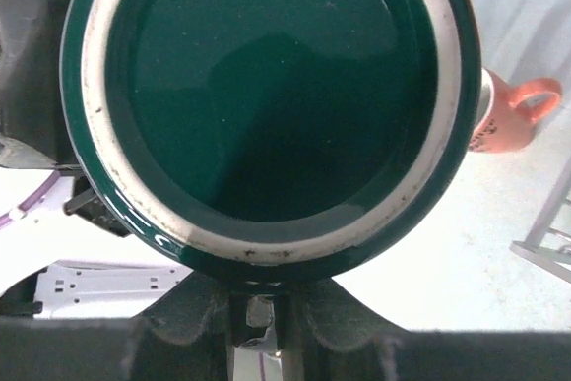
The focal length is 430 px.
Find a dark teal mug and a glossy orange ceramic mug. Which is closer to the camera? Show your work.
Dark teal mug: at (271, 69), depth ≈ 9.4 cm
Glossy orange ceramic mug: at (508, 117), depth ≈ 33.2 cm
Comparison: 9.4 < 33.2
Closer: dark teal mug
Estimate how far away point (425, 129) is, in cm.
8.7
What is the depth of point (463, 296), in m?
0.406
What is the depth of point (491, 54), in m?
0.421
